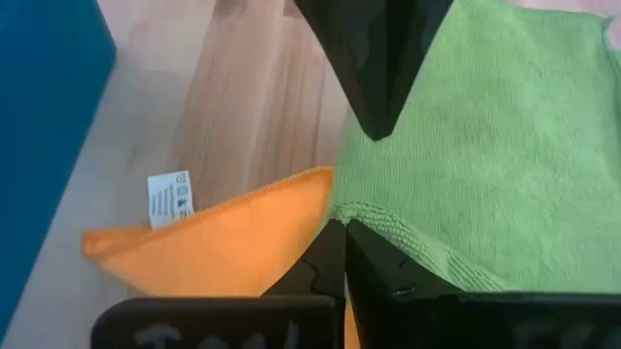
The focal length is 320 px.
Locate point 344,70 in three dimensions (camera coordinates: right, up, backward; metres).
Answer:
(0.012, 0.038, -0.112)

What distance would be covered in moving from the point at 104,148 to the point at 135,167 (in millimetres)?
19

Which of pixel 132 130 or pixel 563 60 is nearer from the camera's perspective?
pixel 132 130

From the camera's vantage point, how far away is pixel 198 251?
141mm

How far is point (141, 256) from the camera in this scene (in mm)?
136

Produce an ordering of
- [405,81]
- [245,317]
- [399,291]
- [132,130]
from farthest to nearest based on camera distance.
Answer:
[132,130]
[405,81]
[399,291]
[245,317]

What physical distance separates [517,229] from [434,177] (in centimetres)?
4.7

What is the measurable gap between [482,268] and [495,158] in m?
0.063

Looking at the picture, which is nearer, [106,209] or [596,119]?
[106,209]

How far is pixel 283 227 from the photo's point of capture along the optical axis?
15.2 cm

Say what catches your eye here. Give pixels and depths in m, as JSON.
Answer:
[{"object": "white label", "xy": [172, 198], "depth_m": 0.156}]

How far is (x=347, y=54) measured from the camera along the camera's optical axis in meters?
0.104

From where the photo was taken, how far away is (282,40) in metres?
0.198

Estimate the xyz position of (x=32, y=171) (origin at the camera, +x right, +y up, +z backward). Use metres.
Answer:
(-0.116, 0.002, -0.130)

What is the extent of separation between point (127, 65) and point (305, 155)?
0.376 feet

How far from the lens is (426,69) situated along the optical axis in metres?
0.198

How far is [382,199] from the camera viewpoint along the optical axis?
0.158 meters

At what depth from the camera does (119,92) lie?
0.173 meters
